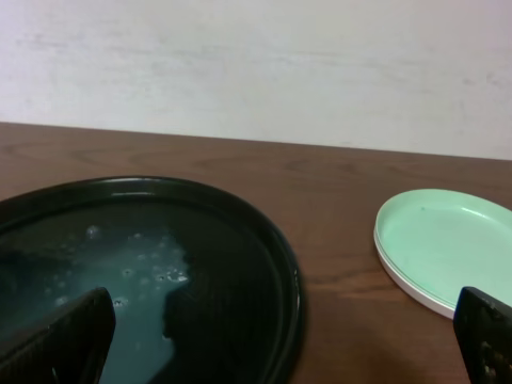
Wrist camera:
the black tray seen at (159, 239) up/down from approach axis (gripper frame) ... down: 131 millimeters
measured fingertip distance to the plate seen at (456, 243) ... 353 millimeters
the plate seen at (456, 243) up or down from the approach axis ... down
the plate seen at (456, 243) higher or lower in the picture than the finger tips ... higher
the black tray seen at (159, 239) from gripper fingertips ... 305 millimeters
